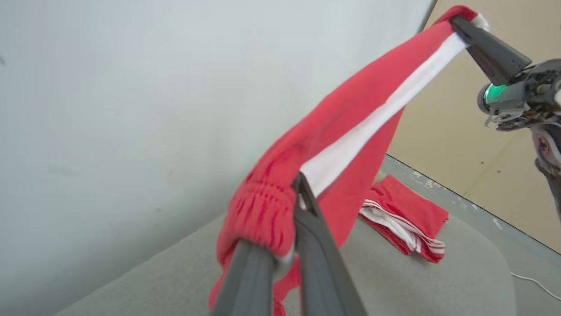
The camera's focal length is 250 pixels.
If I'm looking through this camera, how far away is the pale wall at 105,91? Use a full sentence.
Seen from the camera, the pale wall at 105,91 lies at a depth of 0.313 m.
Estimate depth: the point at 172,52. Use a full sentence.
The camera is separated from the point at 172,52 by 0.341 m.
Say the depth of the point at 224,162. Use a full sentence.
Looking through the camera, the point at 224,162 is about 0.565 m away.
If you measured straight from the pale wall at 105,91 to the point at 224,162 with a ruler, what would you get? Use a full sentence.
A string stretched from the pale wall at 105,91 to the point at 224,162 would measure 0.288 m.
